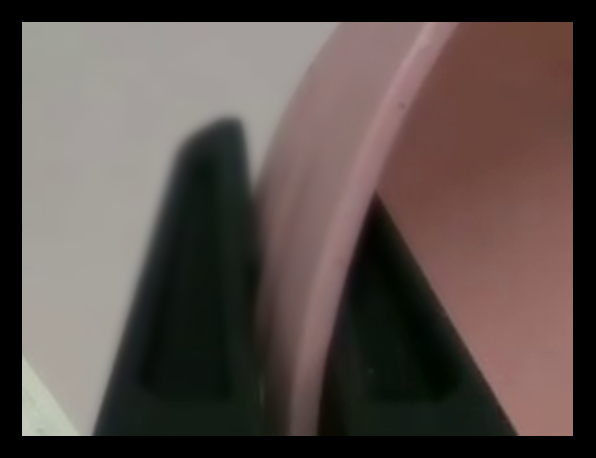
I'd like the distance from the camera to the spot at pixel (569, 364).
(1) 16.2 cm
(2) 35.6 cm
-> (1)
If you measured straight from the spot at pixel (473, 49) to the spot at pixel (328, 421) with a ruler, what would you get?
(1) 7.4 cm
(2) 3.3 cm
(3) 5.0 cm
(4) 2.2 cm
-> (1)
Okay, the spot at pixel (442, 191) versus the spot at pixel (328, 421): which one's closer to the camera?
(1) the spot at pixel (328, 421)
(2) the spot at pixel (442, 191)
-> (1)
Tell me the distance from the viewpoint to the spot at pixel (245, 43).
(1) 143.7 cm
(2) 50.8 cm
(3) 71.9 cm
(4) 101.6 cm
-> (3)
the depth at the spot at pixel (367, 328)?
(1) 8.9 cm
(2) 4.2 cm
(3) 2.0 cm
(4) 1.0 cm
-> (1)
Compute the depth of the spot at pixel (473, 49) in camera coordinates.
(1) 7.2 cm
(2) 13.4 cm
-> (2)
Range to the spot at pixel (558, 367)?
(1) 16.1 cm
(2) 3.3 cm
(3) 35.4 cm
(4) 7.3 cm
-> (1)
